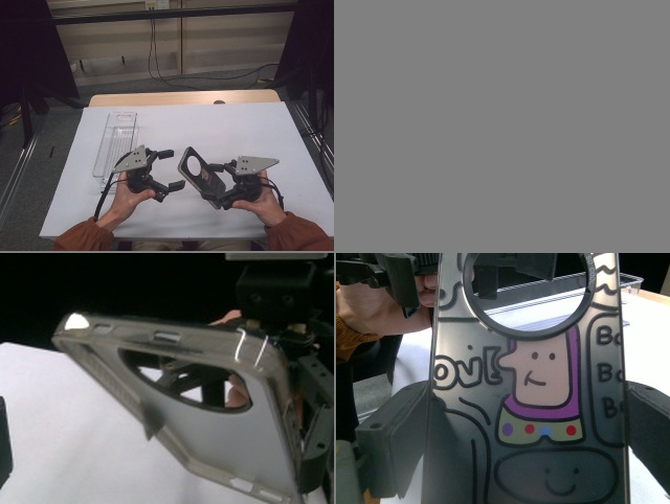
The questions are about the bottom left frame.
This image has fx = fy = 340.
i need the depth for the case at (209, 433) 17.3 cm
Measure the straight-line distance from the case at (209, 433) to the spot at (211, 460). 5.2 cm
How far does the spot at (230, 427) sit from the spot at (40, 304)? 133.4 cm
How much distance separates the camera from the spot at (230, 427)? 15.0 cm
